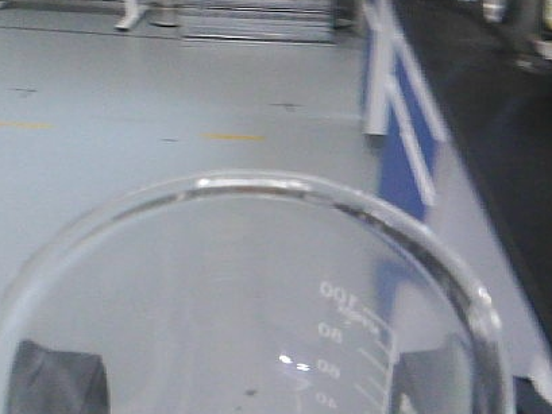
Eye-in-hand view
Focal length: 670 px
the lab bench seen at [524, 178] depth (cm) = 92.8
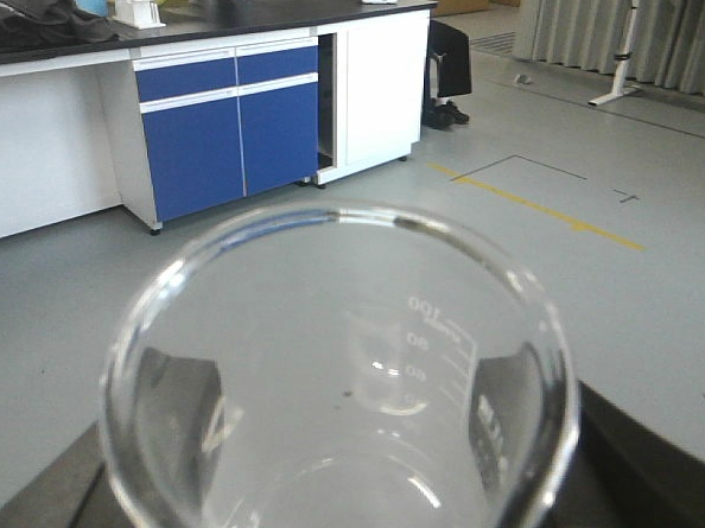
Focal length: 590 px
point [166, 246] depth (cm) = 223.3
